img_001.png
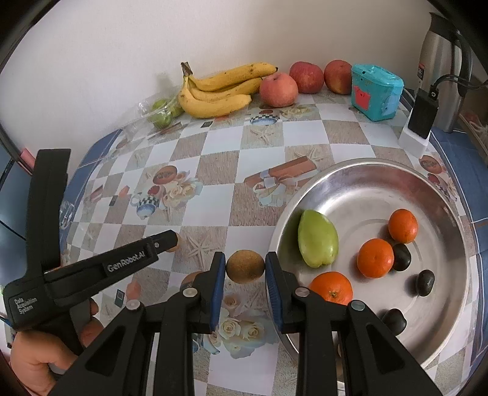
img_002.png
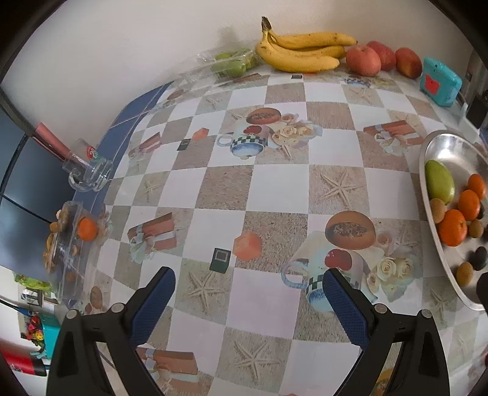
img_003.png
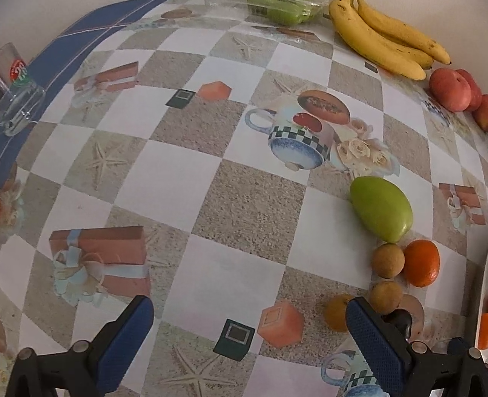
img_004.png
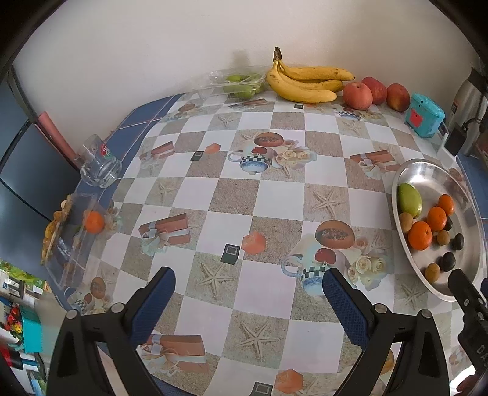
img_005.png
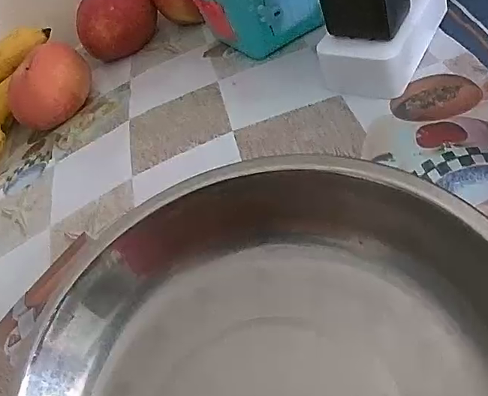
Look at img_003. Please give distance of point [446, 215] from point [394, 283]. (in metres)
About 0.119 m, straight-line.
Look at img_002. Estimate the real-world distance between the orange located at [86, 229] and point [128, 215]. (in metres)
Approximately 0.108 m.
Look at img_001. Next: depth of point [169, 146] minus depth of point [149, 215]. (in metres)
Point [169, 146] is farther by 0.075 m.
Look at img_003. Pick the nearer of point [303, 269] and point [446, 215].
Should be point [303, 269].
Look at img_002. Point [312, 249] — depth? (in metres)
The camera is 0.166 m from point [312, 249].
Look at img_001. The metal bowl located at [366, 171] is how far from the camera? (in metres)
Around 0.172 m.
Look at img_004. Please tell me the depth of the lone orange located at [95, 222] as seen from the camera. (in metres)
The depth is 0.272 m.
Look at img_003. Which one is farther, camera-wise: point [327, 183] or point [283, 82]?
Probably point [283, 82].
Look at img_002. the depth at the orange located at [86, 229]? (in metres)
The orange located at [86, 229] sits about 0.252 m away.
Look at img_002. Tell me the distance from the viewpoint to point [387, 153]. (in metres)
Its depth is about 0.174 m.
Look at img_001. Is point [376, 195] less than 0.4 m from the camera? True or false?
True.
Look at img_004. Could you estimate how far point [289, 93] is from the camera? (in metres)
Maybe 0.351 m.
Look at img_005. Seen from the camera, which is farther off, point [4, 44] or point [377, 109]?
The more distant is point [4, 44].
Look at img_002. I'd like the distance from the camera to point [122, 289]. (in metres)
Its depth is about 0.212 m.
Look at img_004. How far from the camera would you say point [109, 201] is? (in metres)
About 0.328 m from the camera.
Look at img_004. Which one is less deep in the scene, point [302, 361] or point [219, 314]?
Point [302, 361] is in front.
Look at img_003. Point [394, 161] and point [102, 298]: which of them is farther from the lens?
Point [394, 161] is further.
